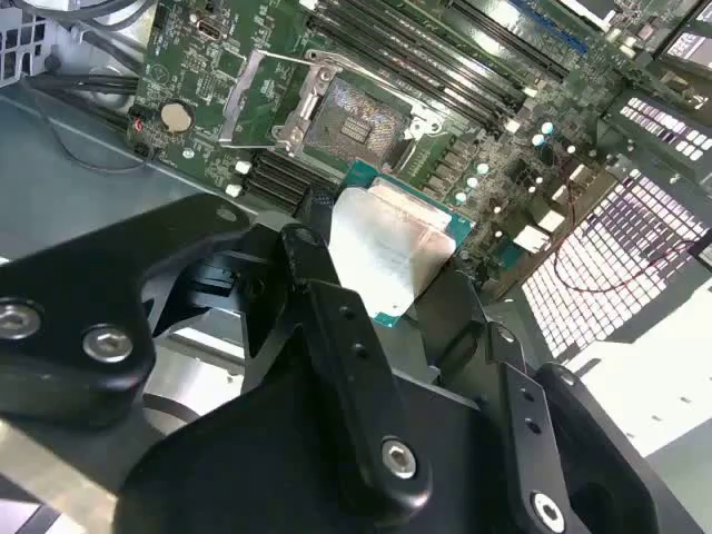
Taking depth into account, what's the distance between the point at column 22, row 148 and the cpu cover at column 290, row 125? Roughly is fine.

167 mm.

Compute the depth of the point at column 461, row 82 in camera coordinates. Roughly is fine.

288 mm.

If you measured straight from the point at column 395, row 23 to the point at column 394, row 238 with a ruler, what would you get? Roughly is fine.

188 mm.

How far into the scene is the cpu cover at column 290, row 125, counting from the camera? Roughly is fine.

302 mm.

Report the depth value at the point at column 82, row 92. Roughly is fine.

315 mm.

